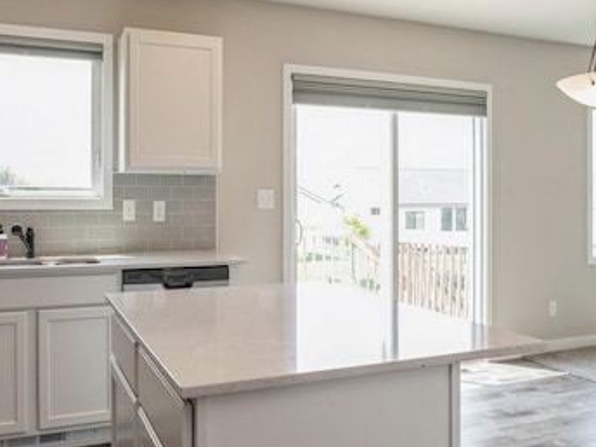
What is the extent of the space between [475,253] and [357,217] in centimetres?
103

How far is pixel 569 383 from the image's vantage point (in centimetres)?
419

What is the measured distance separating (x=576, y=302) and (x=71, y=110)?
13.5 feet

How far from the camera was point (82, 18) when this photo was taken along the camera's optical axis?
351cm

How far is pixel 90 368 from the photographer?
10.1ft

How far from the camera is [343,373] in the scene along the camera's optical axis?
1.31 metres

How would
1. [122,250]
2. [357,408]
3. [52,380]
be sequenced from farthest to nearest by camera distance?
[122,250] > [52,380] > [357,408]

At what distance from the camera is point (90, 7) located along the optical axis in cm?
352

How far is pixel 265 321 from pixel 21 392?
177 centimetres

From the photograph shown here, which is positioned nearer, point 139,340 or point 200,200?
point 139,340

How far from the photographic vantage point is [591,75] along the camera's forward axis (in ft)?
9.10

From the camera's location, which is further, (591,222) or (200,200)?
(591,222)

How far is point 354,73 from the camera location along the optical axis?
4218mm

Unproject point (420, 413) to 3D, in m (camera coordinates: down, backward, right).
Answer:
(0.43, -1.46, 0.28)

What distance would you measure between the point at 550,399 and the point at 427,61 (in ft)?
7.87

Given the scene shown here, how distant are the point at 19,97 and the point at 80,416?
1748mm

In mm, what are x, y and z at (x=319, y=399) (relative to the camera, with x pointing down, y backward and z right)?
(370, -1351, 46)

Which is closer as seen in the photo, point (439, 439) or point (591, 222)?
point (439, 439)

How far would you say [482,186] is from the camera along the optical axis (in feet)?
15.6

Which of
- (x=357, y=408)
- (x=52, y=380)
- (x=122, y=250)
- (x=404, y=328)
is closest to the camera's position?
(x=357, y=408)

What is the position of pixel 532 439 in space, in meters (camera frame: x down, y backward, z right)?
(1.08, -3.24, 1.19)

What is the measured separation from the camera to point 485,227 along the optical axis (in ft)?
15.5

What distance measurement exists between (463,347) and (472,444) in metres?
1.95
